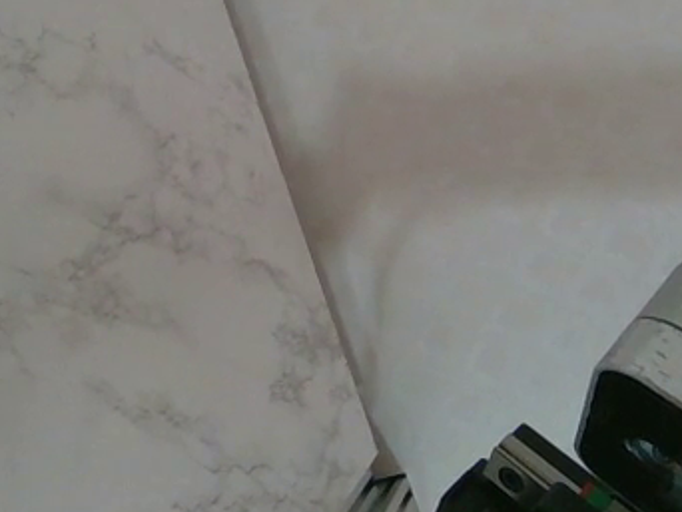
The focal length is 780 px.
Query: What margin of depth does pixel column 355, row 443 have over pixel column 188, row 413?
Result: Approximately 0.236 metres
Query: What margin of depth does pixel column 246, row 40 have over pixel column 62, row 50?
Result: Approximately 0.353 metres
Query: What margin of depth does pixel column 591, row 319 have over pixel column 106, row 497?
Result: Approximately 0.362 metres
